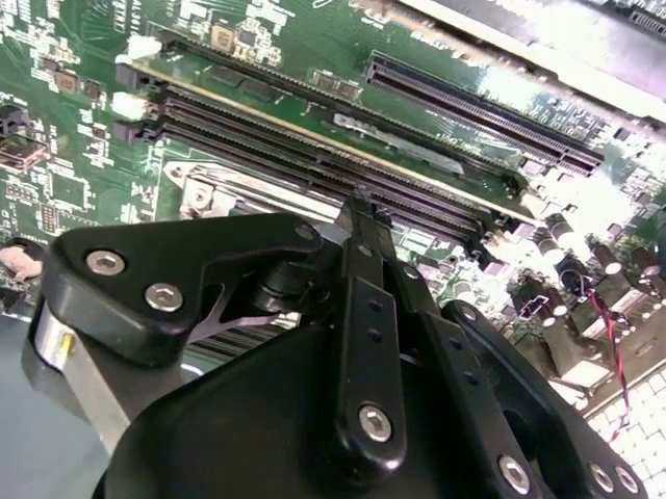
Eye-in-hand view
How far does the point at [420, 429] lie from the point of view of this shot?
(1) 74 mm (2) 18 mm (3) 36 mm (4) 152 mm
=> 1
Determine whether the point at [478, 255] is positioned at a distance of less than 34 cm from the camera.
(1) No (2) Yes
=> 2
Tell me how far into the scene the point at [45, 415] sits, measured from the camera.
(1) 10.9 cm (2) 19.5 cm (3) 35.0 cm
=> 2
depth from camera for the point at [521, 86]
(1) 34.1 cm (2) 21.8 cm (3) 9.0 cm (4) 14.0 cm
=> 4
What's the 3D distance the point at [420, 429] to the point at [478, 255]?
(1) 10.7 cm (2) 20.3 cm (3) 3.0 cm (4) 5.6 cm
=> 1
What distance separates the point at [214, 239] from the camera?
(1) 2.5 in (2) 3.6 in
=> 2
